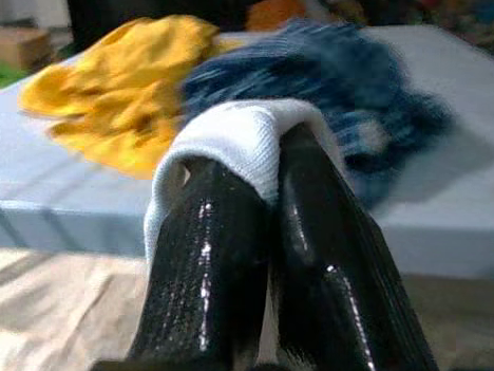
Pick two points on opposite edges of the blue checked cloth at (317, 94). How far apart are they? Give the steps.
True size ≈ 18.6 cm
Opposite edges: (227, 52), (424, 146)
Apparent size = sqrt((424 - 227)^2 + (146 - 52)^2) = 218 px
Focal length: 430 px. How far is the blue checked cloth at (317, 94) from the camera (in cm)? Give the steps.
Depth = focal length * true size / apparent size = 430 * 18.6 / 218 = 36.7 cm
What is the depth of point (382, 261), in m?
0.060
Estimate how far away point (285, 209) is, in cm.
6.4
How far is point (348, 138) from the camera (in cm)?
32.1
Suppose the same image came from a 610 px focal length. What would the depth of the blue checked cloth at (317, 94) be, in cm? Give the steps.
Depth = focal length * true size / apparent size = 610 * 18.6 / 218 = 52.0 cm
